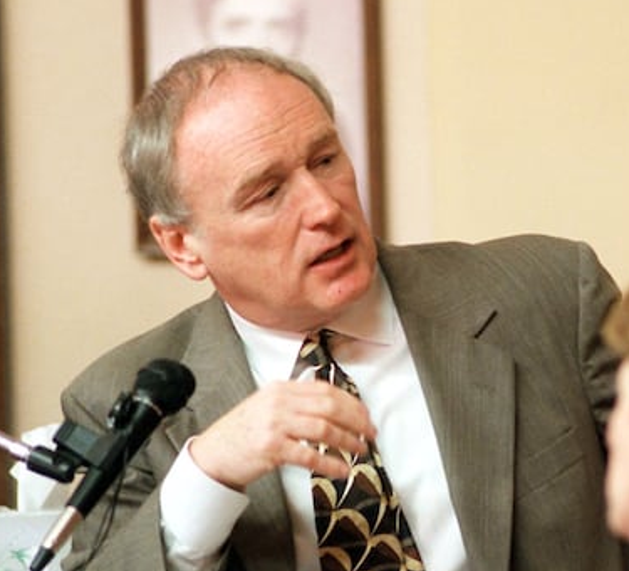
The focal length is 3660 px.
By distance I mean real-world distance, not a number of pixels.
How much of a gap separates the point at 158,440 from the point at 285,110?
0.58 metres

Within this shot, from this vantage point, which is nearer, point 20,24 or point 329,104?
point 329,104

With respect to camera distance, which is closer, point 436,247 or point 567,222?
point 436,247

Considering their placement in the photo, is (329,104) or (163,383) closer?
(163,383)

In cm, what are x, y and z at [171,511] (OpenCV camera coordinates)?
(-21, 33, 539)

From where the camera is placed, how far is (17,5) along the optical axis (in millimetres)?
9207

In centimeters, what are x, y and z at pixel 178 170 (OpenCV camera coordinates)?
(-22, -19, 606)

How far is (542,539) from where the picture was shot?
5703 mm

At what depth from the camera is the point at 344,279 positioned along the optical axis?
19.0ft

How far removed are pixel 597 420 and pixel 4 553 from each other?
0.99m

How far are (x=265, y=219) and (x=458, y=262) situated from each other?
20.0 inches

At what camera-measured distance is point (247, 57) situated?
6100mm

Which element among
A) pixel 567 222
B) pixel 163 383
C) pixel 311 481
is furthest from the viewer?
pixel 567 222

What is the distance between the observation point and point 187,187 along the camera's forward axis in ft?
19.9

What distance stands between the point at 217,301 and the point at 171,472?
79 centimetres

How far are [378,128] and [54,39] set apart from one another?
88 cm

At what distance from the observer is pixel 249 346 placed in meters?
6.10

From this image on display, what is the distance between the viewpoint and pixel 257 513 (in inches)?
223

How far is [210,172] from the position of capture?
5.98 meters

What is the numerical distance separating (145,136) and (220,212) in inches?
8.8

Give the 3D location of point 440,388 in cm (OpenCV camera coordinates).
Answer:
(20, 17, 587)

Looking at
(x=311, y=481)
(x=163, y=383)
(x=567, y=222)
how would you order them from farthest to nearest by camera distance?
1. (x=567, y=222)
2. (x=311, y=481)
3. (x=163, y=383)

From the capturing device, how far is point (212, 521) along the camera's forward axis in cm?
534
